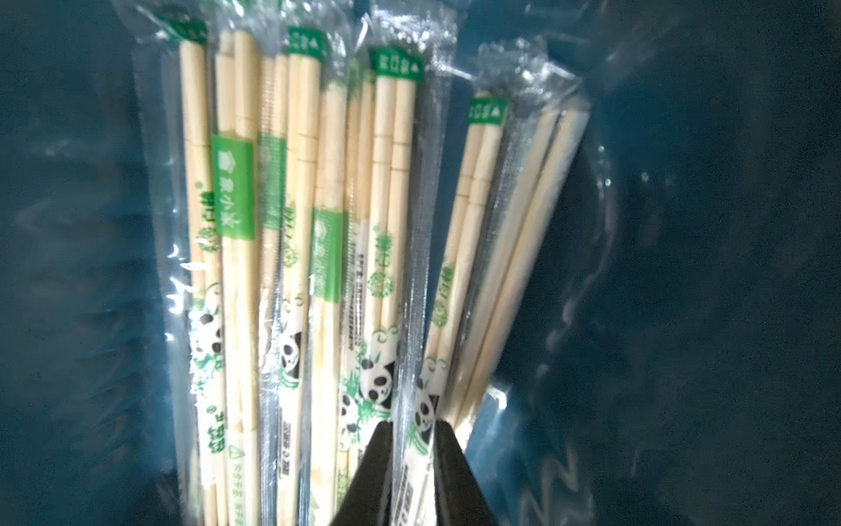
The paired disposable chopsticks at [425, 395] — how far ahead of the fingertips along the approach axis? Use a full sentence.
To be level with the paired disposable chopsticks at [425, 395], the gripper must still advance 0.006 m.
